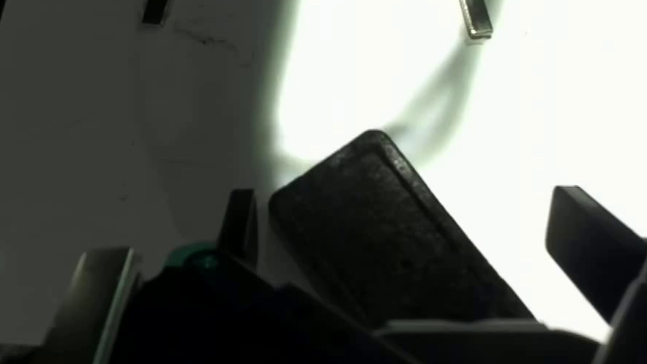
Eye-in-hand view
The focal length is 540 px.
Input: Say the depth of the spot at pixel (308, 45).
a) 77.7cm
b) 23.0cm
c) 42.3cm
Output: b
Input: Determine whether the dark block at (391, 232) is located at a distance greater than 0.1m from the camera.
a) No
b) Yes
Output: b
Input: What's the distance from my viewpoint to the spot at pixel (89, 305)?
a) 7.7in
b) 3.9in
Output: b
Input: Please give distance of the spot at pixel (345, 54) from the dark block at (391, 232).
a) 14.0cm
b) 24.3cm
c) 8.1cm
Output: c
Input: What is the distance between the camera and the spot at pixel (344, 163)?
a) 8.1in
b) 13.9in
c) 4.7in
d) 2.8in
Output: a
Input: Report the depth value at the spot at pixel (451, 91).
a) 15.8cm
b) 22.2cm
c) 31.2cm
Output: b
